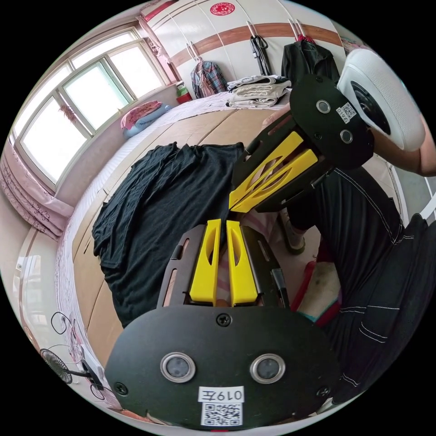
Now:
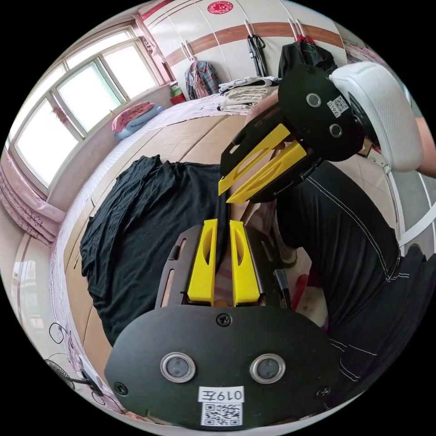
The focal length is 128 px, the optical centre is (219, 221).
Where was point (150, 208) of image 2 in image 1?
[171, 181]
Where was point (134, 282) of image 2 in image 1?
[154, 246]
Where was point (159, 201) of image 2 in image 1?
[181, 175]
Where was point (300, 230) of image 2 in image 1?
[308, 203]
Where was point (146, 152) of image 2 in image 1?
[159, 143]
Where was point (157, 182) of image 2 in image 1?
[177, 162]
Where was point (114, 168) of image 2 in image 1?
[125, 161]
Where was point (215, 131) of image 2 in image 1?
[227, 122]
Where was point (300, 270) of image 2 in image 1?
[308, 257]
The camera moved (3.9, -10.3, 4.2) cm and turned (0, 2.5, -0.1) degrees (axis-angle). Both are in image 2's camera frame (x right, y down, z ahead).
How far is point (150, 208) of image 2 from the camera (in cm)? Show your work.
Match in image 1: (171, 181)
Lens distortion: too large to triangulate
Depth by eye ≈ 39.5 cm
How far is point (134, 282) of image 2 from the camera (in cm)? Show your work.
Match in image 1: (154, 246)
Lens distortion: too large to triangulate
Depth by eye ≈ 29.9 cm
